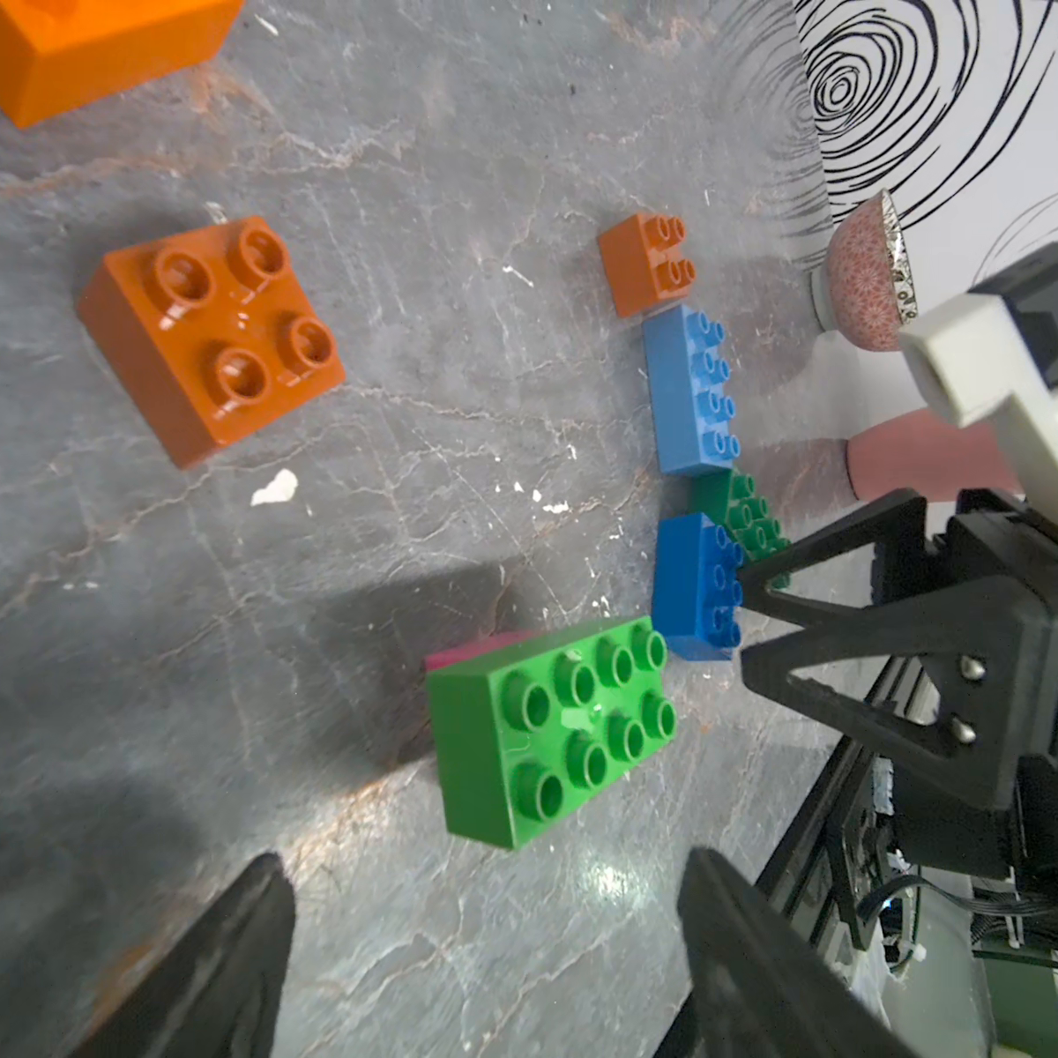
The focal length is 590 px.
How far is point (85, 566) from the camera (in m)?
0.099
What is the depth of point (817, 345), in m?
0.475
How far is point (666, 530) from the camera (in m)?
0.240
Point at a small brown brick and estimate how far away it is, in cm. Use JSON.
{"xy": [646, 261], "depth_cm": 23.0}
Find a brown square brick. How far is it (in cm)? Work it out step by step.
Position in the image: (212, 338)
Endpoints: (119, 378), (296, 278)
Span in the image = sqrt((296 - 119)**2 + (378 - 278)**2) = 203 px
True span ~ 3.6 cm
Distance = focal length * true span / span in the image = 590 * 3.6 / 203 = 10.5 cm
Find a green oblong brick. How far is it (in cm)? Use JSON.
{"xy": [546, 729], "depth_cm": 11.9}
